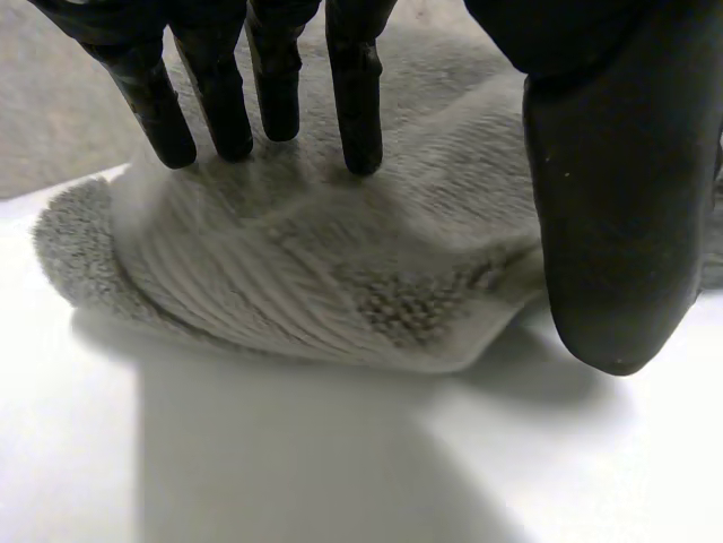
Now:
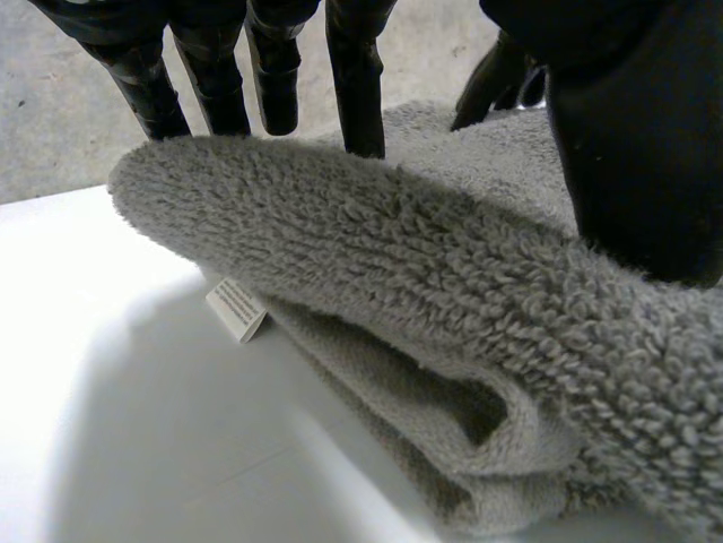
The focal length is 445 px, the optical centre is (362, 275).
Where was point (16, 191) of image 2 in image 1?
[122, 154]
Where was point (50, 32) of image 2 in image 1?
out of view
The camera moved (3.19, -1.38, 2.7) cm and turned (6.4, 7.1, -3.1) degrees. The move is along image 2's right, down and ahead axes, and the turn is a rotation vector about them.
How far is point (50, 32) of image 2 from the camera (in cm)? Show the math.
Same point in image 1: out of view, so can't triangulate
Depth by eye ~ 46.9 cm
